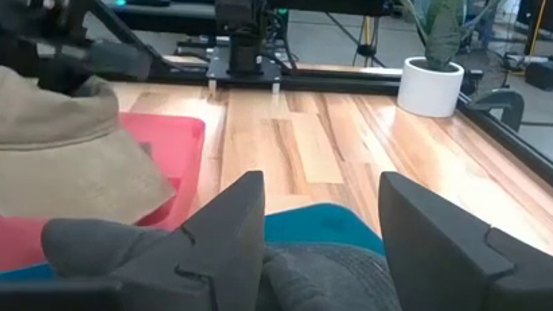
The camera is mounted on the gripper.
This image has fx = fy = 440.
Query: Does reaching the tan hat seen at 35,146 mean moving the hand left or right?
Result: Left, that's it.
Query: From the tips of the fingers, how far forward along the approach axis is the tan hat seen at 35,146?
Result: Looks like 0.19 meters.
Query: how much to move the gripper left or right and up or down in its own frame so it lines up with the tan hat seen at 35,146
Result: You'd move 0.19 meters to the left and 0.07 meters down.
